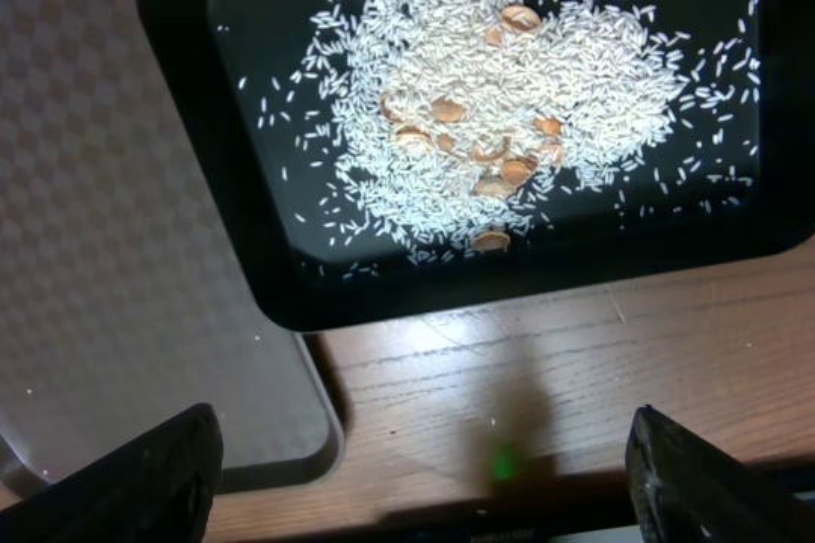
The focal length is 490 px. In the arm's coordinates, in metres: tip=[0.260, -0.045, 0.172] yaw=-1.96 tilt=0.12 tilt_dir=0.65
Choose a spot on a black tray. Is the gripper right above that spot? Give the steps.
Black tray: at (222, 39)
Spot straight below the gripper: (456, 213)
Gap right in the image: about -0.121 m
Gap up in the image: about 0.087 m
Image right, in the arm's axes = (cos(yaw), sin(yaw)) = (cos(-1.96), sin(-1.96)) = (-0.379, -0.925)
Image up, in the arm's axes = (-sin(yaw), cos(yaw)) = (0.925, -0.379)
Move = gap right * image right + gap up * image up = -0.121 * (-0.379, -0.925) + 0.087 * (0.925, -0.379) = (0.126, 0.079) m
Goal = tip + move = (0.260, -0.045) + (0.126, 0.079) = (0.386, 0.034) m
Distance to move = sqrt(0.126^2 + 0.079^2) = 0.149 m
Lined up (within 0.02 m)? 0.149 >= 0.02, so no
